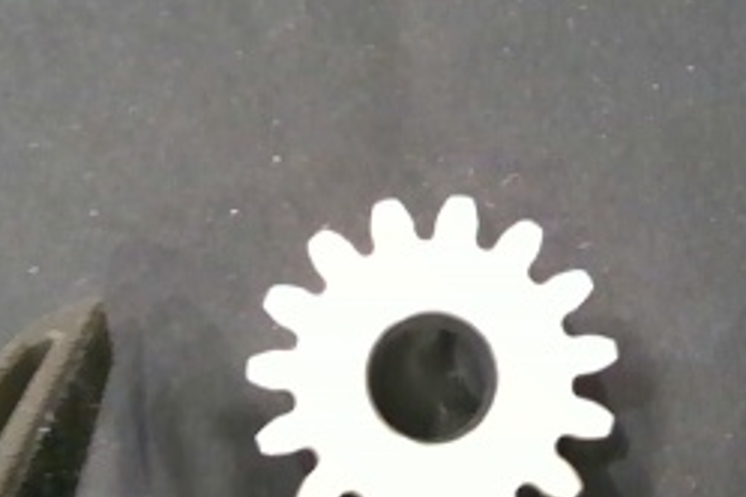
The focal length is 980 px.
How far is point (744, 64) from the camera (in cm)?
13.9
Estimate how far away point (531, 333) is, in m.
0.112
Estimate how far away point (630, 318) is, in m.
0.137
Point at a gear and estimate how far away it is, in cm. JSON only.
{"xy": [429, 366], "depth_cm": 13.7}
